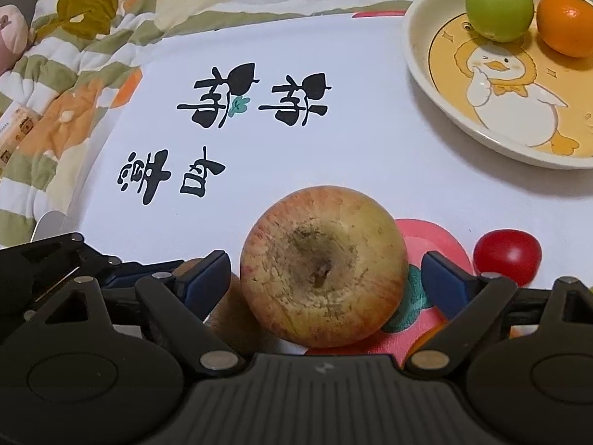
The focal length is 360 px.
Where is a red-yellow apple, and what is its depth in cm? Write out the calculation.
Position in the image: (324, 262)
Endpoints: (240, 266), (407, 266)
Size in pixels = 407 − 240 = 167 px
Physical size ≈ 6.9 cm
Distance from the camera = focal length × physical size ÷ size in pixels = 360 × 6.9 ÷ 167 = 14.9 cm
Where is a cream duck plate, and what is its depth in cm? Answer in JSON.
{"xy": [540, 106], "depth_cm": 21.0}
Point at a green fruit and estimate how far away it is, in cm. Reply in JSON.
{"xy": [498, 4], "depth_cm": 21.6}
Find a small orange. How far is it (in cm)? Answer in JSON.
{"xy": [570, 25], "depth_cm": 20.0}
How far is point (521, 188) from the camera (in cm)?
19.1
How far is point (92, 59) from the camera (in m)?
0.738
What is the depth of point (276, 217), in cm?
14.4
